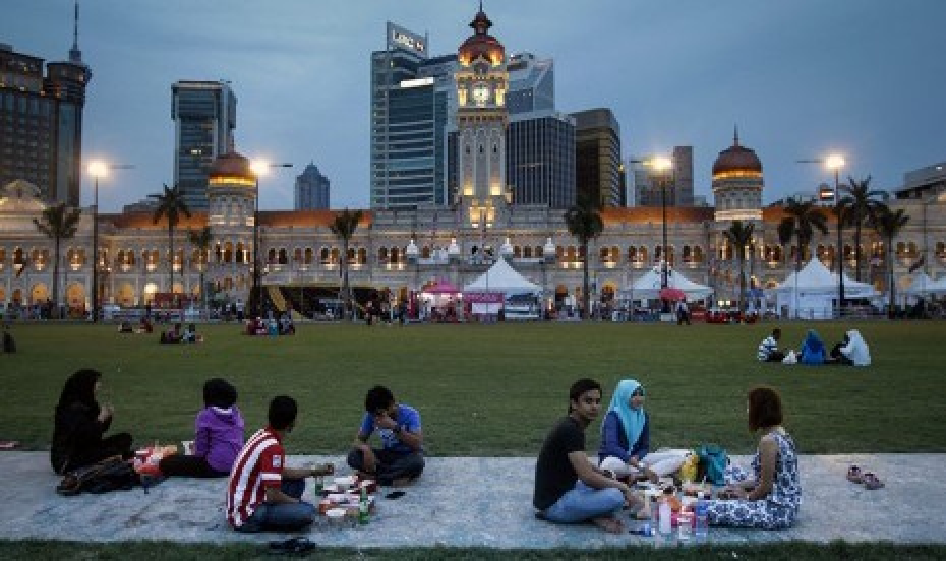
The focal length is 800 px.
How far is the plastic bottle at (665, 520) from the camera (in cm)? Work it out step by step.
Opposite edges: (664, 500), (664, 535)
Physical size ~ 29.1 cm
Size in the image = 535 - 500 = 35 px
Depth = focal length * physical size / size in the image = 800 * 29.1 / 35 = 665.1 cm
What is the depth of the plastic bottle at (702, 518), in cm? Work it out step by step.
Opposite edges: (702, 493), (701, 538)
Physical size ~ 37.7 cm
Size in the image = sqrt((702 - 701)**2 + (538 - 493)**2) = 45 px
Depth = focal length * physical size / size in the image = 800 * 37.7 / 45 = 670.2 cm
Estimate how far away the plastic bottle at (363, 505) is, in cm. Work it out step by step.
Opposite edges: (365, 487), (363, 524)
Physical size ~ 31.3 cm
Size in the image = sqrt((365 - 363)**2 + (524 - 487)**2) = 37 px
Depth = focal length * physical size / size in the image = 800 * 31.3 / 37 = 676.8 cm
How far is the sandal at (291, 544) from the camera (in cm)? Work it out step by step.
Opposite edges: (267, 545), (316, 545)
Physical size ~ 37.6 cm
Size in the image = 316 - 267 = 49 px
Depth = focal length * physical size / size in the image = 800 * 37.6 / 49 = 613.9 cm
